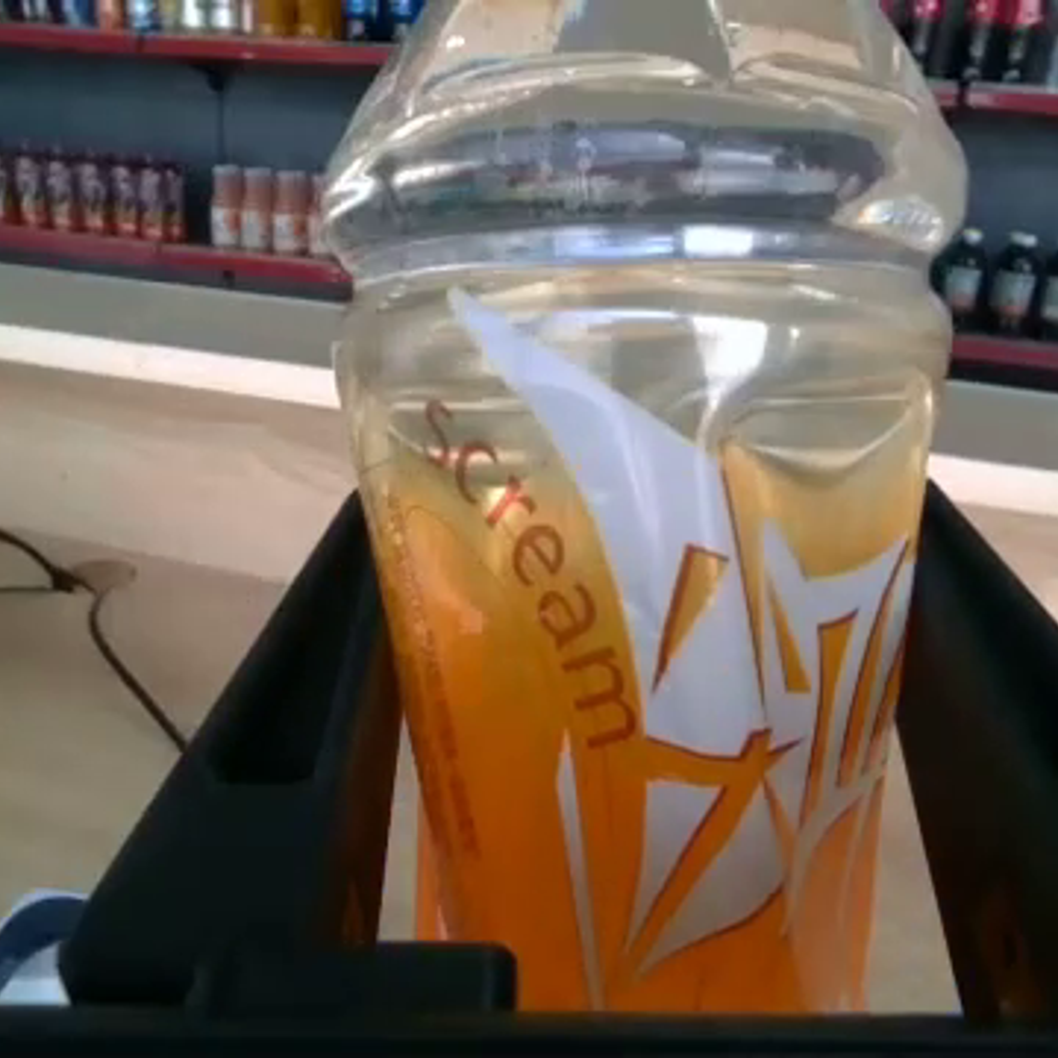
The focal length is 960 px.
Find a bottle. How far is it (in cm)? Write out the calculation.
Location: (1018, 265)
Edges: (1007, 334), (1020, 235)
Size in pixels = √((1020 − 1007)² + (334 − 235)²) = 100 px
True size ≈ 17.3 cm
Depth = focal length × true size ÷ size in pixels = 960 × 17.3 ÷ 100 = 166.1 cm
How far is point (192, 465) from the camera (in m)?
0.562
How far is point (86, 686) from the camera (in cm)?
48.3
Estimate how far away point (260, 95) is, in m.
1.980
